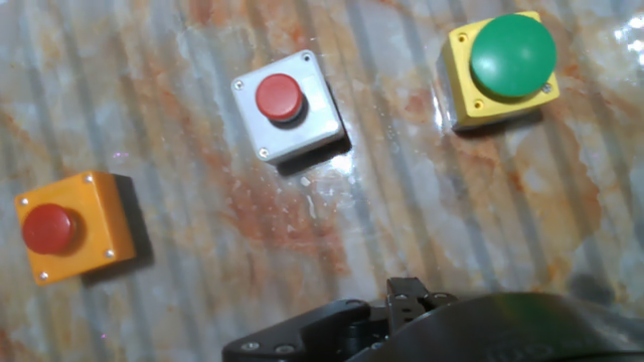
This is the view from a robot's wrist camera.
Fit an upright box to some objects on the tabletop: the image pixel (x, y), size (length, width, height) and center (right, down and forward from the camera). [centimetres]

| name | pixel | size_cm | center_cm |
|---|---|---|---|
| white box red button | [287, 109] | [7.5, 7.2, 9.7] | [-2.6, -5.6, 38.0] |
| orange box red button | [77, 224] | [7.9, 7.7, 8.6] | [-20.6, 4.0, 39.7] |

